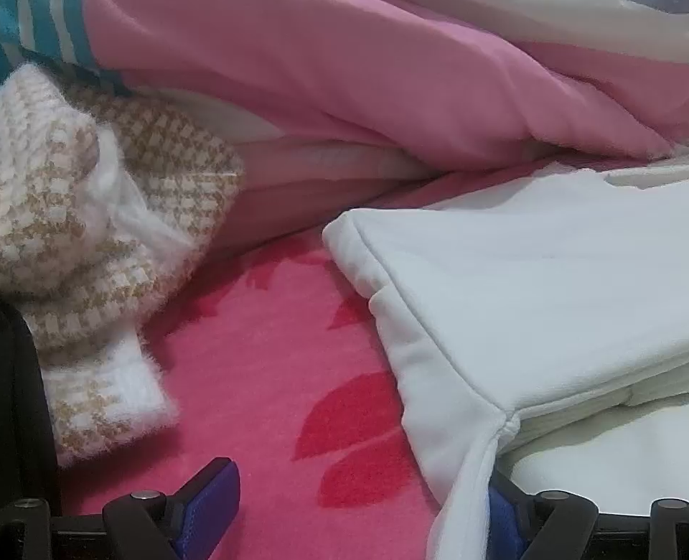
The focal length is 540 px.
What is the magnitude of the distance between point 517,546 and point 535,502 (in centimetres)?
1.0

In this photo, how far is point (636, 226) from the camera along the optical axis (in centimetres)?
25.6

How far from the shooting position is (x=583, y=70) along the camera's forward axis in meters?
0.33

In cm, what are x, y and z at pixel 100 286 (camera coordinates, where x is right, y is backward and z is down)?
(-11.3, -23.2, 0.1)

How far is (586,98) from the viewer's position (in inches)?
12.88

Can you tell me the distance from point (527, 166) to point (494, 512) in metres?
0.29

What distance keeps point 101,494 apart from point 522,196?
286mm

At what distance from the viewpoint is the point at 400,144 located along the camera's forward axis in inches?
13.47

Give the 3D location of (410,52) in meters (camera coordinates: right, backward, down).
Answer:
(0.037, -0.293, -0.133)

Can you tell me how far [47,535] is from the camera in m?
0.08

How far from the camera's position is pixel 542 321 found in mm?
180

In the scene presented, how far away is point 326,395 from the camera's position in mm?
208

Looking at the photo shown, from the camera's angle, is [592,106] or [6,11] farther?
[592,106]

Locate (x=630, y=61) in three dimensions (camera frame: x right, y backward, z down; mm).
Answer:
(197, -317, -159)

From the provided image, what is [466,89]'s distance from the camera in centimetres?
30.9

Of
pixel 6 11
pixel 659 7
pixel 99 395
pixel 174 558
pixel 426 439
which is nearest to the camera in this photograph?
pixel 174 558

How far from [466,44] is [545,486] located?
253 millimetres

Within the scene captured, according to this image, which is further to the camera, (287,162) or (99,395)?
(287,162)

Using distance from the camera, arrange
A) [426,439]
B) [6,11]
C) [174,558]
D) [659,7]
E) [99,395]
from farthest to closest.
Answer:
[659,7]
[6,11]
[99,395]
[426,439]
[174,558]

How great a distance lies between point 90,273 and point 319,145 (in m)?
0.17

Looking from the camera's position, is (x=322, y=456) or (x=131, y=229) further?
(x=131, y=229)

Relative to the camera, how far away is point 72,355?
0.745 ft

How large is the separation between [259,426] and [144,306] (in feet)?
0.29
